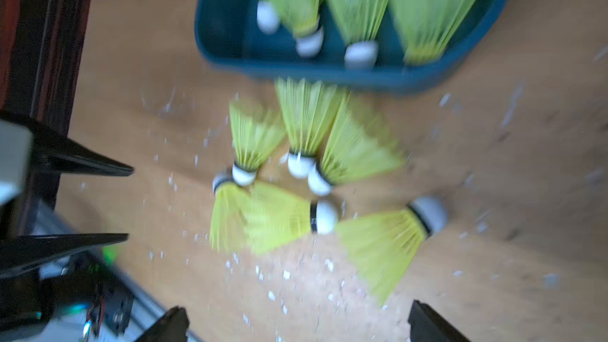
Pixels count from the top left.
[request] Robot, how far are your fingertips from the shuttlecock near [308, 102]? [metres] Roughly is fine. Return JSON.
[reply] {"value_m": 0.15}
